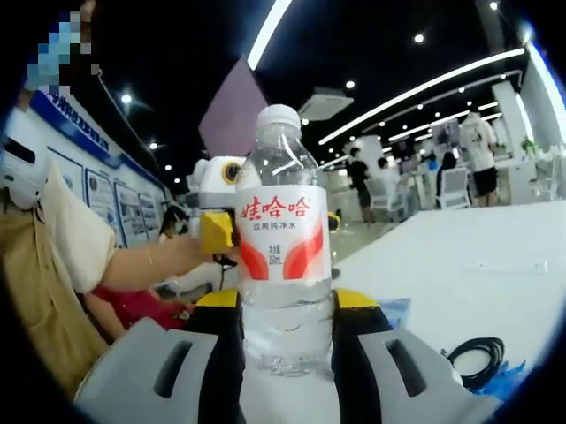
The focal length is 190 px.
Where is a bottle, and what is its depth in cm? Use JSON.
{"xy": [281, 211], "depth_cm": 8.8}
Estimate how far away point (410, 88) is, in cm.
276.1
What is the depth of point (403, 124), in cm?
417.0
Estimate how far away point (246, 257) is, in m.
0.089
